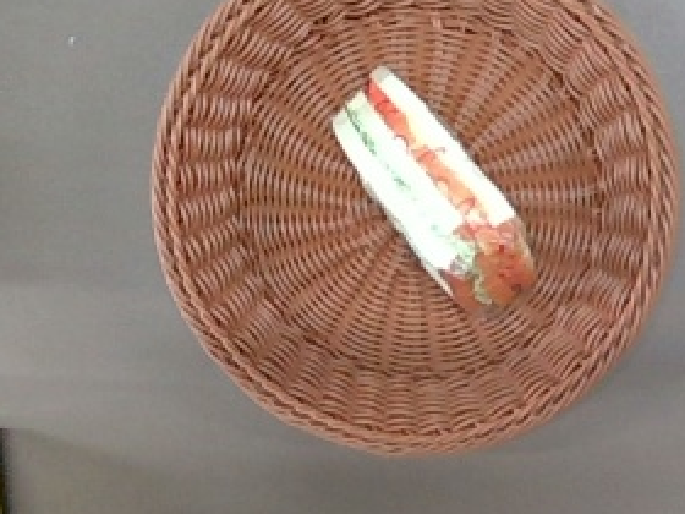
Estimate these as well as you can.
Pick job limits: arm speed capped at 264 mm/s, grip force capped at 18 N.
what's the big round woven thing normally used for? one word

Storage

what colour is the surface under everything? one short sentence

The surface is grey.

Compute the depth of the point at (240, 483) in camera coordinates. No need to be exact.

The point at (240, 483) appears at a camera distance of 0.63 m.

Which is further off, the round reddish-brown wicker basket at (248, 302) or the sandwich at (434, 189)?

When the round reddish-brown wicker basket at (248, 302) and the sandwich at (434, 189) are compared by camera distance, the farther is the round reddish-brown wicker basket.

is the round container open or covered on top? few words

open, no lid

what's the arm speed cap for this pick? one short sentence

The arm speed is capped at 264 mm/s.

